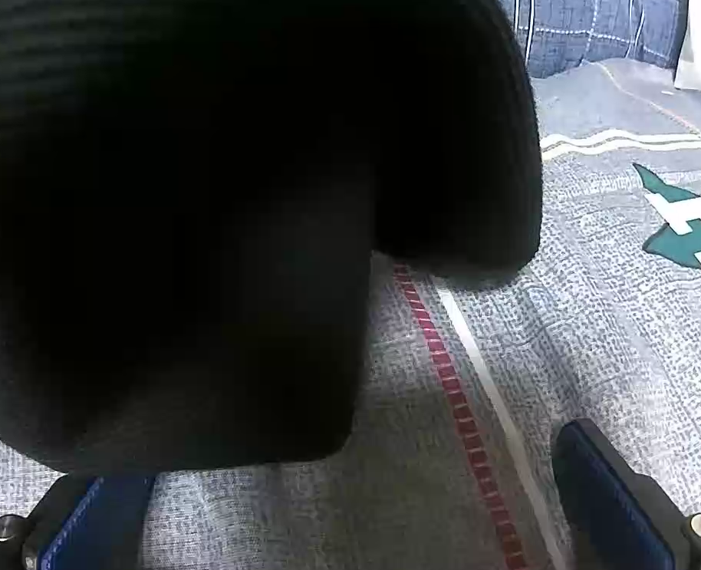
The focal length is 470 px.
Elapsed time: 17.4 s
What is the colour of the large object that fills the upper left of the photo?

The large object is black.

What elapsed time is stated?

The stated elapsed time is 17.4 s.

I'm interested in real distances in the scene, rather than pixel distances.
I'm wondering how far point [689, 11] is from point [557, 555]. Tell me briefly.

Looks like 485 mm.

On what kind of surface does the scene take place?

The scene takes place on a surface covered with a patterned cloth, which resembles a bedspread.

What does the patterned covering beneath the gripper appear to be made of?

Woven fabric

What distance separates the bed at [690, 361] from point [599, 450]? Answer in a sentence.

I get 60 mm.

